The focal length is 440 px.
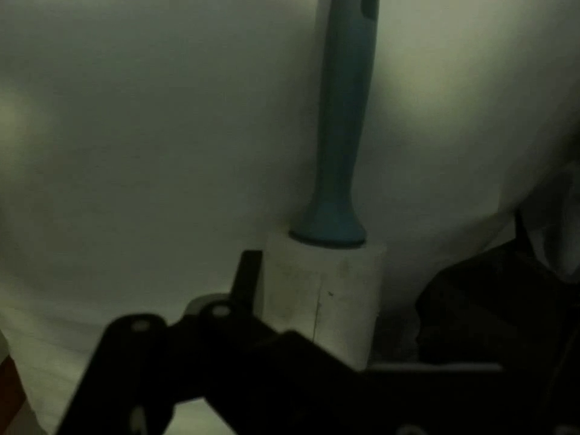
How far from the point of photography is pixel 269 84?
0.724ft

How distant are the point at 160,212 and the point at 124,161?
33 millimetres

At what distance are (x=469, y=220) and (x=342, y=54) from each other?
125mm

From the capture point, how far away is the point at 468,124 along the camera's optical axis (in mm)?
233

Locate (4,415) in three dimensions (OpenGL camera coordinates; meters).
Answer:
(-0.205, -0.142, -0.322)

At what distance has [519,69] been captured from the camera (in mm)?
224

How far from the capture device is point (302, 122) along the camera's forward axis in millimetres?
228

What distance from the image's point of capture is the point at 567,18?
0.21m

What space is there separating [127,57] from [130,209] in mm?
78

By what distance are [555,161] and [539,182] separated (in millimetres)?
14

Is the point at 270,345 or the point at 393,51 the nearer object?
the point at 270,345

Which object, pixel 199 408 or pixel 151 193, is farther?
pixel 199 408

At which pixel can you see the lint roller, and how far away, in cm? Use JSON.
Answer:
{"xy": [332, 186], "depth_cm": 20.5}

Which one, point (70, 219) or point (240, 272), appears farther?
point (70, 219)

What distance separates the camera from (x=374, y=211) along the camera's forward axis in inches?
9.75

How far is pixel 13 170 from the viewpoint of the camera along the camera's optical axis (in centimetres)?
23.5

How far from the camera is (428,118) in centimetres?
23.1

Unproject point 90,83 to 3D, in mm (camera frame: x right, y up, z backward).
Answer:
(-97, 66, -219)
